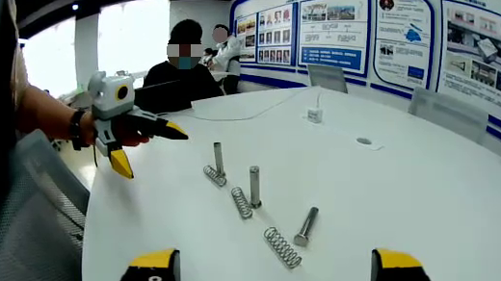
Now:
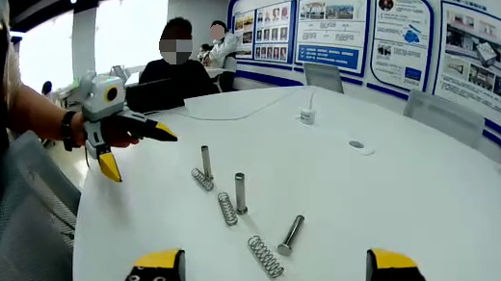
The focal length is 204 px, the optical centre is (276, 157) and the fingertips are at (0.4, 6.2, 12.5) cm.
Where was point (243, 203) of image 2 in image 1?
[257, 197]
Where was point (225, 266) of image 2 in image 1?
[241, 258]
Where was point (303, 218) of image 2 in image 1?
[317, 210]
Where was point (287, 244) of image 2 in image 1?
[304, 235]
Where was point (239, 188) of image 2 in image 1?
[253, 182]
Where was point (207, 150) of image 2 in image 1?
[220, 146]
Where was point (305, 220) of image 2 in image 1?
[320, 212]
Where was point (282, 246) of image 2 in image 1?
[299, 237]
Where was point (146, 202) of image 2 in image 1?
[158, 198]
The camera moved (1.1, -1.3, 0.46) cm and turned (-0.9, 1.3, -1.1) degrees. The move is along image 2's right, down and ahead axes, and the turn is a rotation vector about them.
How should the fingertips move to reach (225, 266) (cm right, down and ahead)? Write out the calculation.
Same point in image 1: (241, 258)
Lens distortion: too large to triangulate
Estimated depth ~ 18.6 cm
Right of the camera ~ -5.3 cm
Down from the camera ~ 11.4 cm
Offset = (right, down, depth) - fingertips = (-5.3, 11.4, 18.6) - (0.4, 6.2, 12.5) = (-5.7, 5.2, 6.1) cm
Would closing now pinch that exact spot? no
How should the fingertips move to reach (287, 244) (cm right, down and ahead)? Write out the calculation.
Same point in image 1: (304, 235)
Lens distortion: too large to triangulate
Estimated depth ~ 20.5 cm
Right of the camera ~ 1.2 cm
Down from the camera ~ 9.5 cm
Offset = (right, down, depth) - fingertips = (1.2, 9.5, 20.5) - (0.4, 6.2, 12.5) = (0.8, 3.3, 8.0) cm
Would closing now pinch that exact spot? no
